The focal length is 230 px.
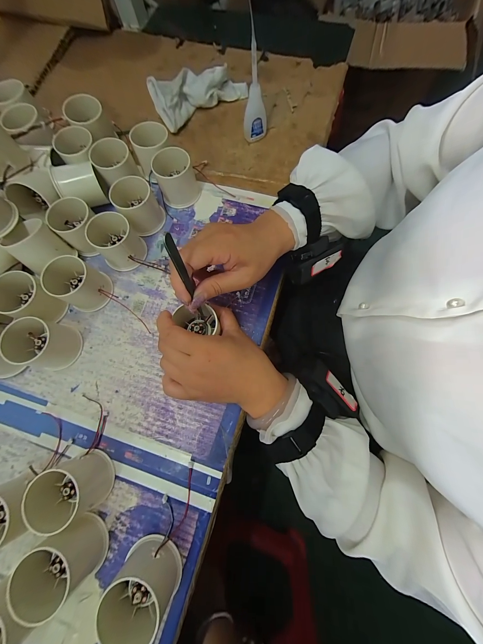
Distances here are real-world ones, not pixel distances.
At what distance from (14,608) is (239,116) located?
2.080 ft

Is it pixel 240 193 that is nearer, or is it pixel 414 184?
pixel 414 184

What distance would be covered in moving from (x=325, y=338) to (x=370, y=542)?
230mm

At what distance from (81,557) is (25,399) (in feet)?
0.575

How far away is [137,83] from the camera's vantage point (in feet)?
1.296

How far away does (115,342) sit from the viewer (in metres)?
0.288

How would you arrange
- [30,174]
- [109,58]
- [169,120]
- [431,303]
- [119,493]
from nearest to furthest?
[431,303] < [119,493] < [30,174] < [169,120] < [109,58]

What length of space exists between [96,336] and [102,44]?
56.1 centimetres

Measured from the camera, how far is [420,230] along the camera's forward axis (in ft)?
0.666

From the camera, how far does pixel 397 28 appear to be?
2.635ft

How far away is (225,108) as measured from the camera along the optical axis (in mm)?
387

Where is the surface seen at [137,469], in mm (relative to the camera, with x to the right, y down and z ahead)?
(-113, 160, 250)

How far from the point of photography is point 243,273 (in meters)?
0.221

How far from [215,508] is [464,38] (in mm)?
1436

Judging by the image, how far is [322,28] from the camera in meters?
0.435

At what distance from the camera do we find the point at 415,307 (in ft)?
0.639

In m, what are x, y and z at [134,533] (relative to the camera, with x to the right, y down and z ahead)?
(-0.109, 0.214, 0.233)

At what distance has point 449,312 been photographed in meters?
0.170

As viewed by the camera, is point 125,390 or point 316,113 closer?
point 125,390

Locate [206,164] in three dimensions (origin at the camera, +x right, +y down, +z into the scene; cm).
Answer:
(-5.3, -24.1, 35.3)

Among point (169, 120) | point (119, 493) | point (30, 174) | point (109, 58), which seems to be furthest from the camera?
point (109, 58)

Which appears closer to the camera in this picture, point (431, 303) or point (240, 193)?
point (431, 303)

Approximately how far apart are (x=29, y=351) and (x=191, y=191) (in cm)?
29.3
